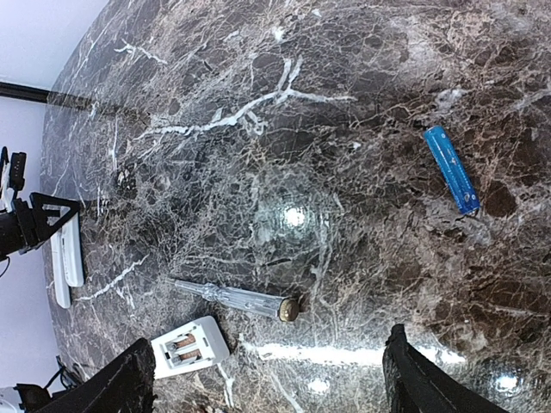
**Question:** The blue battery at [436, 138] sits on which side of the fingers, left or right?
**Answer:** right

**Question:** How far to go forward till I'm level with the blue battery? I need it in cm.
**Answer:** 5.7 cm

**Question:** In the wrist image, what vertical offset does the blue battery have from the end effector's pointing axis? I need it in cm.
**Answer:** up by 6.5 cm

